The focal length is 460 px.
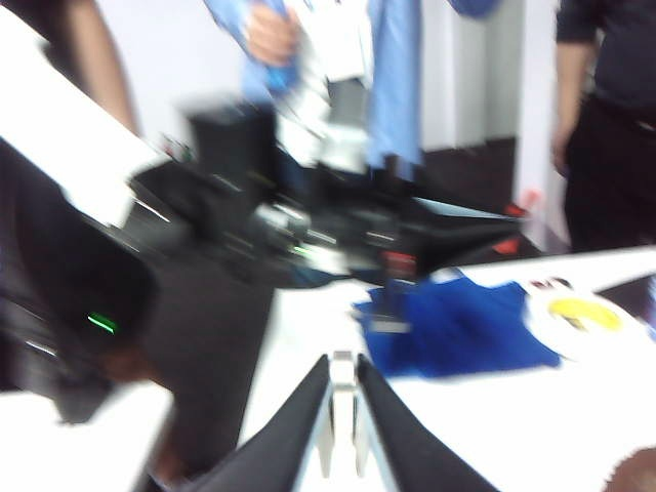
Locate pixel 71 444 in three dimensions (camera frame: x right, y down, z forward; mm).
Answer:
(-280, 213, 499)

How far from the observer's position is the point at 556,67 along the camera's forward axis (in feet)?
3.416

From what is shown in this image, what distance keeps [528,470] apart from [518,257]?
1706 millimetres

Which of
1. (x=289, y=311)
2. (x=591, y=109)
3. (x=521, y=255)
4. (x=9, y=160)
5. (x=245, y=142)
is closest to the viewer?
(x=245, y=142)

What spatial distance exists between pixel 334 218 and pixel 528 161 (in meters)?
2.025

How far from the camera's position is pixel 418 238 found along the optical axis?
0.935 feet

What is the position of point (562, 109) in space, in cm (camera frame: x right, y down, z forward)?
(51.8, -30.8, 106.4)

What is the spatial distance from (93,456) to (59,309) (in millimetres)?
156

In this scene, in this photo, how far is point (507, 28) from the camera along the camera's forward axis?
9.858 ft

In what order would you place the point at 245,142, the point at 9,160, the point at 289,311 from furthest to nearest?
the point at 289,311, the point at 9,160, the point at 245,142

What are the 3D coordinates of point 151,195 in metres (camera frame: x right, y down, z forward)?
(-0.114, -0.031, 0.292)

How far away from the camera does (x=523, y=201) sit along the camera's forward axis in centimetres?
216.2

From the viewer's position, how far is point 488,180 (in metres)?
2.794

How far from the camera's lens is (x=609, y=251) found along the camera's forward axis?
3.467 ft

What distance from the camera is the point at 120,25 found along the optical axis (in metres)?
2.541

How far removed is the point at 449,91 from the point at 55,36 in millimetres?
3070

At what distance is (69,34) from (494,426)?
660 millimetres

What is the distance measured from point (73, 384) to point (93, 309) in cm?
8.6

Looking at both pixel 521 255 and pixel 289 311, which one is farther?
pixel 521 255

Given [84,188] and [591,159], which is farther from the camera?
[591,159]

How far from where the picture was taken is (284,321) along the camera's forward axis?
64.7 cm

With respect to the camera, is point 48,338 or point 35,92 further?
point 48,338

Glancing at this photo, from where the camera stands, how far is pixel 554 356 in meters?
0.500
